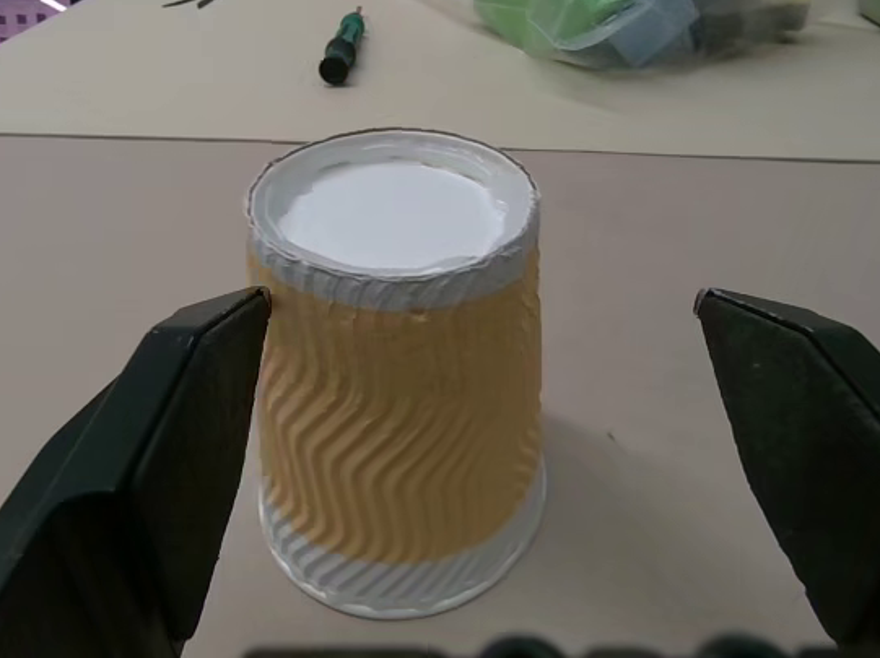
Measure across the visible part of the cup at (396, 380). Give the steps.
Real span: about 11.1 cm
Edge pixels: (391, 130), (402, 618)
Apparent span = sqrt((402 - 391)^2 + (618 - 130)^2) = 488 px
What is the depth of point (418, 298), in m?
0.109
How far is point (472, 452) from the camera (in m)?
0.129
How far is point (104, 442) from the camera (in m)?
0.061
